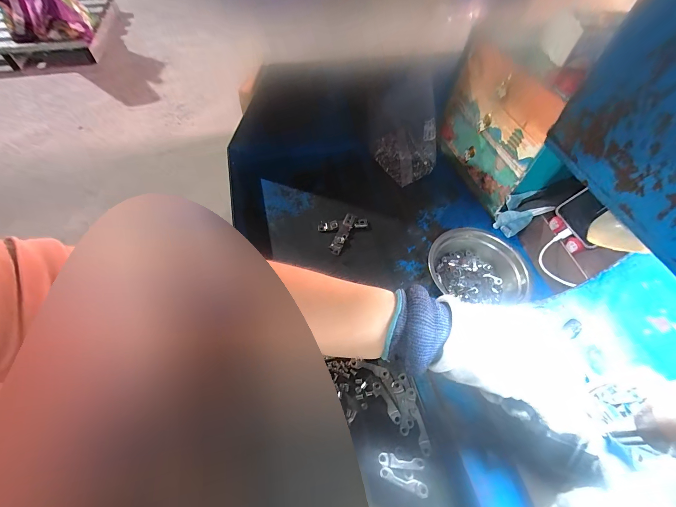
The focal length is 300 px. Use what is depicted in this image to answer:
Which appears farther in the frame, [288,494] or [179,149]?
[179,149]

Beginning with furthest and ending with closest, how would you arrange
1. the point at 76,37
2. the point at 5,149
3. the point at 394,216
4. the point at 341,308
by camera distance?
the point at 76,37
the point at 5,149
the point at 394,216
the point at 341,308

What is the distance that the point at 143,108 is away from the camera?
1.535 meters

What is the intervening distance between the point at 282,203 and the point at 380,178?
0.670 feet

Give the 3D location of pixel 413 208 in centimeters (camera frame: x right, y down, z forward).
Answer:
(14.2, -8.4, 55.6)

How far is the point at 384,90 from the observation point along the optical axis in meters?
0.479

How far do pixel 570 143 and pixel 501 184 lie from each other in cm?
44.8

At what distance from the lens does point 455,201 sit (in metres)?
0.557

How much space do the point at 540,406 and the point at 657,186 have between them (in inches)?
6.85

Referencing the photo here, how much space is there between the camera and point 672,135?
86mm

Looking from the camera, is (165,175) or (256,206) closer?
(256,206)

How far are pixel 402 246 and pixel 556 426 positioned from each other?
33.8 centimetres

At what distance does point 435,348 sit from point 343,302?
7.0 centimetres

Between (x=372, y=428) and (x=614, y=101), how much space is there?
0.323 metres

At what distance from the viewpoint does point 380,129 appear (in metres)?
0.593

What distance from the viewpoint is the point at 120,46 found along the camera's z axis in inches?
71.77

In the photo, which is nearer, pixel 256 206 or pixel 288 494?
pixel 288 494

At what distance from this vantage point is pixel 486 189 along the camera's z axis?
0.541 m

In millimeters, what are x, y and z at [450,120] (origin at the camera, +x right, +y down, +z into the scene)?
(229, -273, 609)

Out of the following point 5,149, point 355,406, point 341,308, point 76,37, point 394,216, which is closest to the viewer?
point 341,308

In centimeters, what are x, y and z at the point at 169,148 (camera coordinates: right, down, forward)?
(-84.1, -52.3, 148.9)

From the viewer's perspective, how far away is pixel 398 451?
30.2 cm

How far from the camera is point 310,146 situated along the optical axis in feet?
1.963
